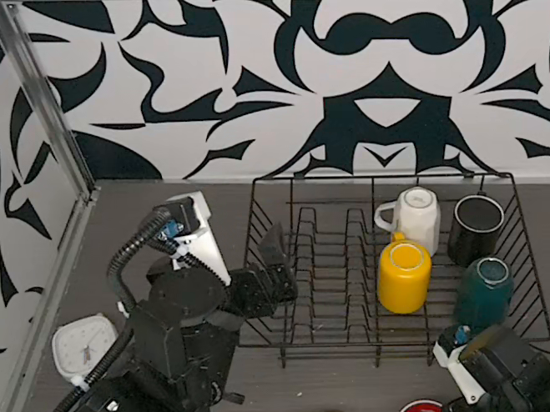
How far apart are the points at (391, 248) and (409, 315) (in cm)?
11.9
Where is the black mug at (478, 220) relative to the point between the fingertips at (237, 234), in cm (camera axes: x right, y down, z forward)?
32.6, -2.9, 32.4
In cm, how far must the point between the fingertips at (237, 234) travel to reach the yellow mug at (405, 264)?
33.5
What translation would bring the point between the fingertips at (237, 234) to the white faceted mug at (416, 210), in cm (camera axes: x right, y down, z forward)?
22.6, -4.5, 31.8
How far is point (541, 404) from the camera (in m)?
0.597
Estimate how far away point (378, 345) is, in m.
0.981
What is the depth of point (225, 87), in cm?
112.5
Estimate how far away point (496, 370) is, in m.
0.646
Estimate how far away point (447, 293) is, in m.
1.040
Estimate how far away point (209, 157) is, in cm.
124.2
